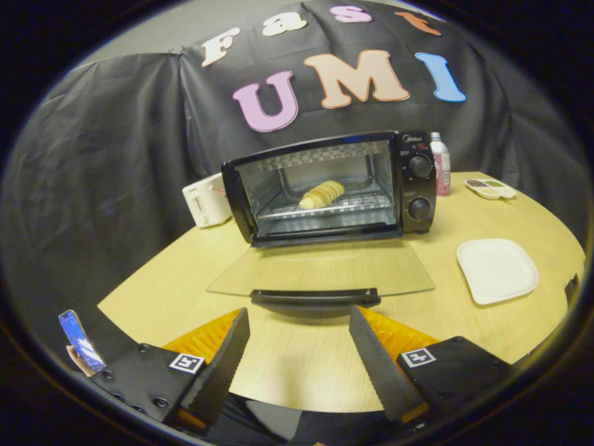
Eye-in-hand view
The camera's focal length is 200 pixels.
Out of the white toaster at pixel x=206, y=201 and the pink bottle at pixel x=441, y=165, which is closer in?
the pink bottle
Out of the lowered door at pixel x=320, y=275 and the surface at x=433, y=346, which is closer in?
the surface at x=433, y=346
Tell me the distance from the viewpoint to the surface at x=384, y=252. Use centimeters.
30.0 cm
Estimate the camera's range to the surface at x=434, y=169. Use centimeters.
24.3 cm
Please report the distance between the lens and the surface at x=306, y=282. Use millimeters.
279 mm
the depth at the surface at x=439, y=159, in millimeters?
411 mm
